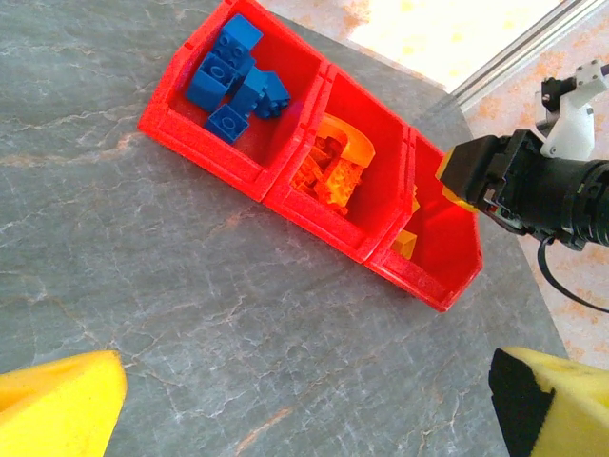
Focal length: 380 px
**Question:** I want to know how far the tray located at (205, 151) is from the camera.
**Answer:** The tray located at (205, 151) is at a depth of 31.5 cm.

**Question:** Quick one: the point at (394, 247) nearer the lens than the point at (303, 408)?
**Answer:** Nope.

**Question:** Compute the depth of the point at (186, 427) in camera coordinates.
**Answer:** The point at (186, 427) is at a depth of 25.3 cm.

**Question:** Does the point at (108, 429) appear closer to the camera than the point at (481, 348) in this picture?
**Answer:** Yep.

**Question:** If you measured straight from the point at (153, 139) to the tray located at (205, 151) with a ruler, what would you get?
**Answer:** A string stretched from the point at (153, 139) to the tray located at (205, 151) would measure 4.2 cm.

